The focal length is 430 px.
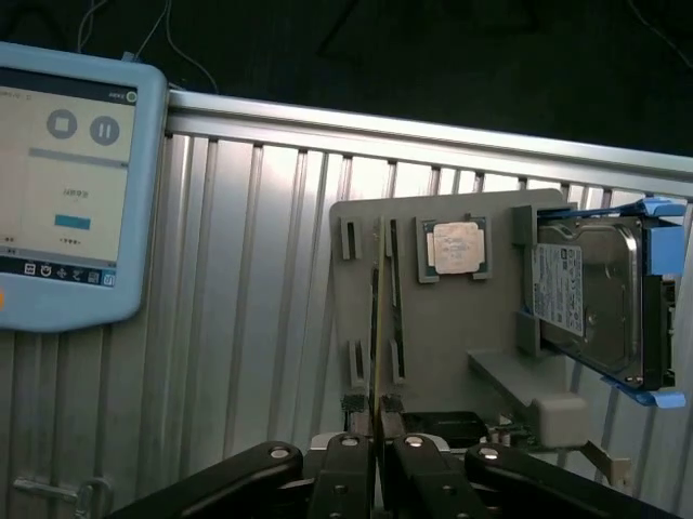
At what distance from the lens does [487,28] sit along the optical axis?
1.176 metres

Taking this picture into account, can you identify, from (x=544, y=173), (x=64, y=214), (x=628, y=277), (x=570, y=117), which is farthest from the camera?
(x=570, y=117)

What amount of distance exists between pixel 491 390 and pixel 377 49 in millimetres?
1057

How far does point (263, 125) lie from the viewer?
1.234 feet

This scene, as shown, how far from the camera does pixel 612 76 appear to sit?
119.8 centimetres

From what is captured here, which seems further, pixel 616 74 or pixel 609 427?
pixel 616 74

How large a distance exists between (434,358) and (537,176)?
0.189 meters

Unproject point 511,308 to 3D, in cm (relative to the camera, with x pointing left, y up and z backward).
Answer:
(-15.0, -4.0, -38.4)

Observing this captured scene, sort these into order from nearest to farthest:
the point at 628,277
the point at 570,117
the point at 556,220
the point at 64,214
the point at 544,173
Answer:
the point at 628,277, the point at 556,220, the point at 64,214, the point at 544,173, the point at 570,117

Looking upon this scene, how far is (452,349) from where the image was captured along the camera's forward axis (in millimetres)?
385

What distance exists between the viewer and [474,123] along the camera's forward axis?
1.185m

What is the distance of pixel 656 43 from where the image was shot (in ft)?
3.955

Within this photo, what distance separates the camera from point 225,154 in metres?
0.377

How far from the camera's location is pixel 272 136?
0.376m

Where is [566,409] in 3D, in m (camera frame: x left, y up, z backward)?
(-0.131, -0.086, -0.250)

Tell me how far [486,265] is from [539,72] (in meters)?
1.068

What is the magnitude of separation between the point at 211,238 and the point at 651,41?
143.0 cm

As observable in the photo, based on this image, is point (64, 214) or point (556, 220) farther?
point (64, 214)

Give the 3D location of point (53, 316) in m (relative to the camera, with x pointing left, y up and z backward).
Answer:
(0.238, -0.042, -0.343)

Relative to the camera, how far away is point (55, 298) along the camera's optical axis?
0.343 meters

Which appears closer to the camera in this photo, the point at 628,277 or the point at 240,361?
the point at 628,277

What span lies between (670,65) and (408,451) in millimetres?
1561

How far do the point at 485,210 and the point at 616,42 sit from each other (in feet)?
3.933
